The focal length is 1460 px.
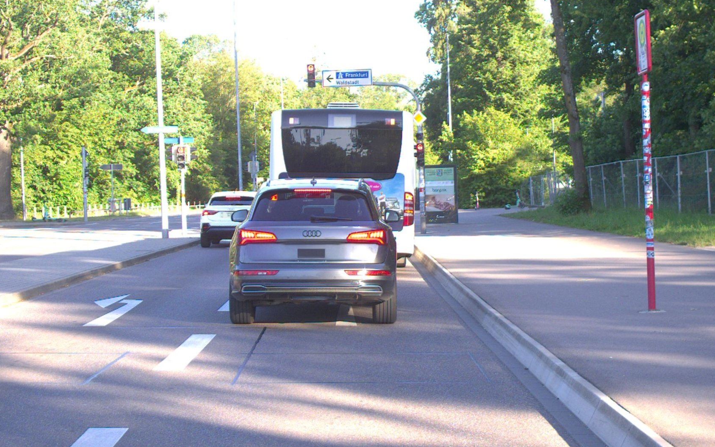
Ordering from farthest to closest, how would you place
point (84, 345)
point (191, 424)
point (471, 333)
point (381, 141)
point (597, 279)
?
point (381, 141) > point (597, 279) > point (471, 333) > point (84, 345) > point (191, 424)

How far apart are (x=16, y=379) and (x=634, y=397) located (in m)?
5.02

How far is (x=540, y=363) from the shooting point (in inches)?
491

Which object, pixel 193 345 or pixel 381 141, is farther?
pixel 381 141

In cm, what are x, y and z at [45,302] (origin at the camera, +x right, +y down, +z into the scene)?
(-426, 108, 1992)

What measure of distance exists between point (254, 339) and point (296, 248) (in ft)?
3.86

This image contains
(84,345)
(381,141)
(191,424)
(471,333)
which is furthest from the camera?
(381,141)

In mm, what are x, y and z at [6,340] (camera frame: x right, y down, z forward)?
(-3579, 1190, 14847)

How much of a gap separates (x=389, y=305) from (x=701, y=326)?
3.74 metres

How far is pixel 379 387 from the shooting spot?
11.4 metres

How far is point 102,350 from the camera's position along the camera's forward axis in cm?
1392

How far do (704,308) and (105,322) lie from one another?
6.70 meters

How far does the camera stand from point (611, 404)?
935cm

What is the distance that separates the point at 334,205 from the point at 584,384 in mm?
5861

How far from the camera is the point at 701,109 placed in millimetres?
48447

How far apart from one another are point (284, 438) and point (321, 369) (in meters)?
3.33

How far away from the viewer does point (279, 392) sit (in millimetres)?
11106

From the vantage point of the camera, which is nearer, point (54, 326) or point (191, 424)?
point (191, 424)

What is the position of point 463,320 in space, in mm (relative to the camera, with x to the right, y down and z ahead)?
(1258, 1138, 17242)

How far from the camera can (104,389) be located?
11.2 metres

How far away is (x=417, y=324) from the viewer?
1664cm

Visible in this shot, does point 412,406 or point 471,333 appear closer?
point 412,406

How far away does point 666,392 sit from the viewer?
31.8ft
